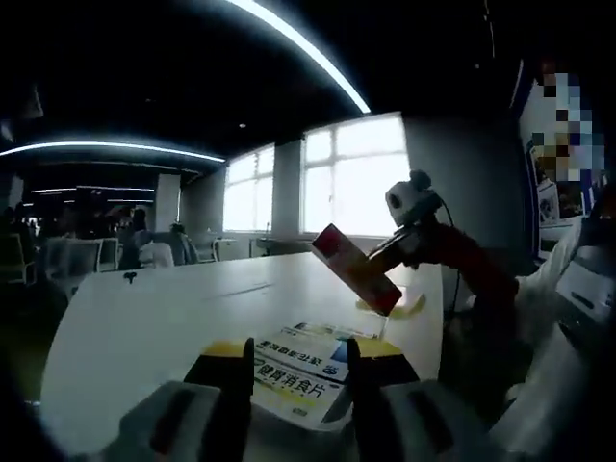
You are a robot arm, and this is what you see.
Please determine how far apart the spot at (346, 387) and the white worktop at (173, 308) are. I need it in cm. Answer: 48
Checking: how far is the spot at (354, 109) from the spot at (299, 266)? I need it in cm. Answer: 269
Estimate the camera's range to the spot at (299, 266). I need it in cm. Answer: 118
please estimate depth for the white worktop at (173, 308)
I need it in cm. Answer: 44
